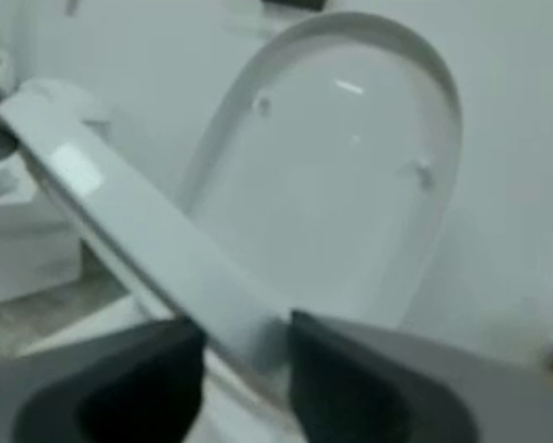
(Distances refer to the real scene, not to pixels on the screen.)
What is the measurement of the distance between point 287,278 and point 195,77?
23.51 inches

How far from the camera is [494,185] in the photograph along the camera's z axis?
1.648 feet

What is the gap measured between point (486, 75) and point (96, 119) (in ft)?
2.939

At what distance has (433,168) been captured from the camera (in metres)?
0.380

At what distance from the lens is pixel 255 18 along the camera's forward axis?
0.648 metres

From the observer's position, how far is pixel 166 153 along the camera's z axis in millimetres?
888

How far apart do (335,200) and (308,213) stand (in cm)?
4.5

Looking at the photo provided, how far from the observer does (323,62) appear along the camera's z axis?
0.424 meters

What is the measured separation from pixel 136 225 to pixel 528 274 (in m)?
0.642

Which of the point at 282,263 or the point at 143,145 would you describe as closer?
the point at 282,263

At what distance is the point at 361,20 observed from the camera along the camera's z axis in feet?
1.229

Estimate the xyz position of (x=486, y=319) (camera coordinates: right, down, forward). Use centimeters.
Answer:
(39.3, 19.3, 55.5)

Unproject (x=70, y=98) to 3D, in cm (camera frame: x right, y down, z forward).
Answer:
(-56.1, -32.1, 71.5)

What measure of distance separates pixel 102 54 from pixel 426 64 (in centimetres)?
112.7

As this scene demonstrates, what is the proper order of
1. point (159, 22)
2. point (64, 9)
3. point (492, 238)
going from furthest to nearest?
point (64, 9) > point (159, 22) > point (492, 238)

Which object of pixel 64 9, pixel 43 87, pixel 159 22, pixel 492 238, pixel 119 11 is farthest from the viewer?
pixel 64 9

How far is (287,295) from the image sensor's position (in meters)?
0.487

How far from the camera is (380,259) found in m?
0.421

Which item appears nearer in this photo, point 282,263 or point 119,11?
point 282,263

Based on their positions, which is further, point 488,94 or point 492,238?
point 492,238

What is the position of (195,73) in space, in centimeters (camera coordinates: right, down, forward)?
(-21.3, -39.5, 76.9)

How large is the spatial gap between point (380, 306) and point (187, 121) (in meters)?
0.676

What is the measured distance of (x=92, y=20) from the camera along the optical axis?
978 mm
